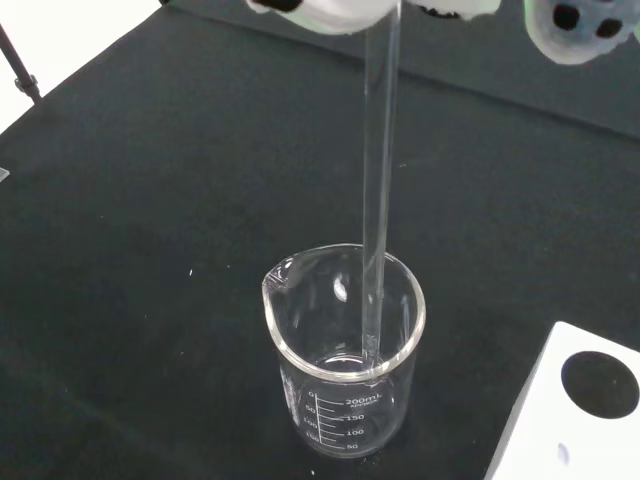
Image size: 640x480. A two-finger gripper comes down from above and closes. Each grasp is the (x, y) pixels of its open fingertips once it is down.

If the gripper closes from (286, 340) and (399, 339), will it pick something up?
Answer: No

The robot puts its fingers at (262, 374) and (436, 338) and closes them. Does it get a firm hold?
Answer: Yes

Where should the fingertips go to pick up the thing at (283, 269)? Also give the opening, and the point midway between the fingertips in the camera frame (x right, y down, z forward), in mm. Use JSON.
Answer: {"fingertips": [[245, 343], [441, 337]], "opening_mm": 90, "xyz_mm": [9, 46, 280]}

